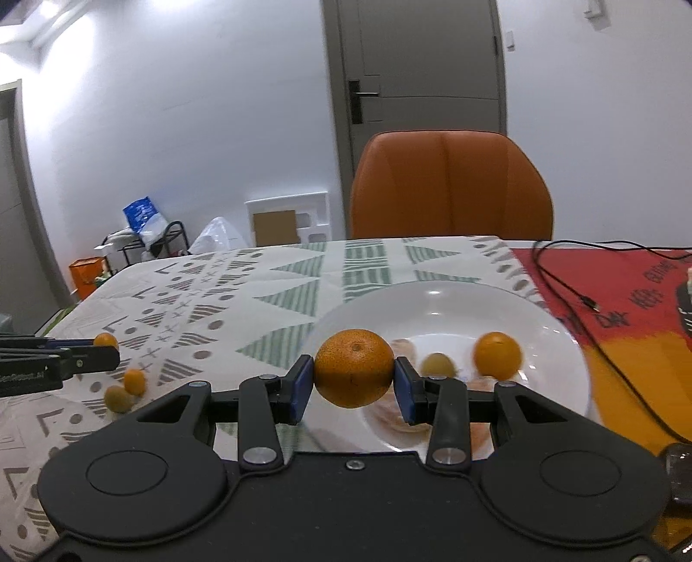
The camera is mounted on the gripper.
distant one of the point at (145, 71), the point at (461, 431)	the point at (145, 71)
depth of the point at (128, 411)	0.7 ft
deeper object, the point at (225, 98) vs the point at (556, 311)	the point at (225, 98)
